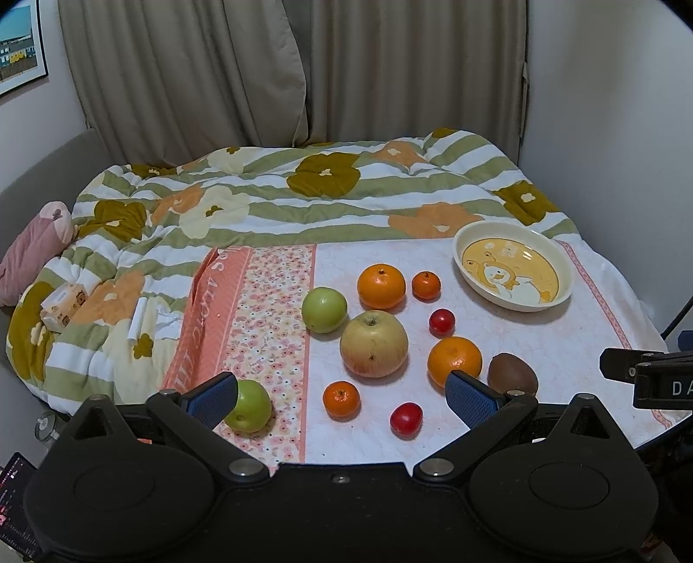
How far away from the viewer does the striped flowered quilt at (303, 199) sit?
The depth is 0.996 meters.
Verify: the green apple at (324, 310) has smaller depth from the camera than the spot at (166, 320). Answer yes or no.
Yes.
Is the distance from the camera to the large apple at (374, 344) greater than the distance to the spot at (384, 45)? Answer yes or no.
No.
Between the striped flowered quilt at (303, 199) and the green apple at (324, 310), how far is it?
0.714 meters
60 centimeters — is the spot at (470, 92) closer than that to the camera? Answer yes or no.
No.
